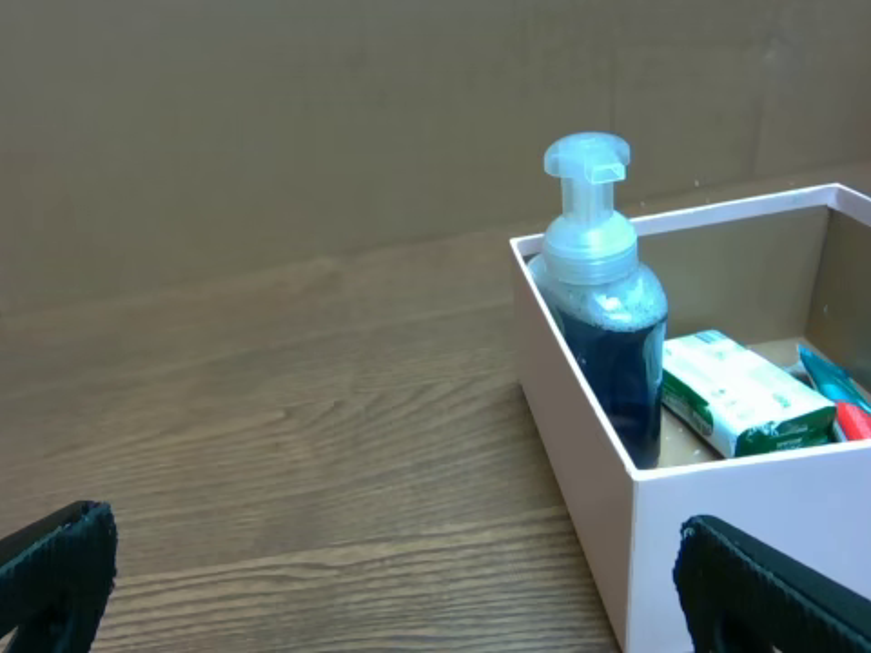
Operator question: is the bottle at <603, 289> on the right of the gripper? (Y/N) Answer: Y
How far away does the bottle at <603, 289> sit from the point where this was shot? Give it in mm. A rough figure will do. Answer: 262 mm
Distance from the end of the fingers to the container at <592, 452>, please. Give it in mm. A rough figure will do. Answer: 145 mm
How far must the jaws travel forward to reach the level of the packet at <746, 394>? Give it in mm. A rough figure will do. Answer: 187 mm
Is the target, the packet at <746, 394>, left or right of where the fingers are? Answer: Right
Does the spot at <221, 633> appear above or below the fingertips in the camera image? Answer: Below
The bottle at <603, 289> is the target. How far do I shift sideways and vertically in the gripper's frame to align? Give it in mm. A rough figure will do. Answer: Right: 93 mm, down: 27 mm
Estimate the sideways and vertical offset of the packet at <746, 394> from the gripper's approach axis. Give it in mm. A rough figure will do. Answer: Right: 183 mm, down: 92 mm
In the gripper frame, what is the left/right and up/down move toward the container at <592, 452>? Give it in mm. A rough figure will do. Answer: Right: 74 mm, down: 66 mm
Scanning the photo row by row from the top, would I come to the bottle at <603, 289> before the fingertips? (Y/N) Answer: Y
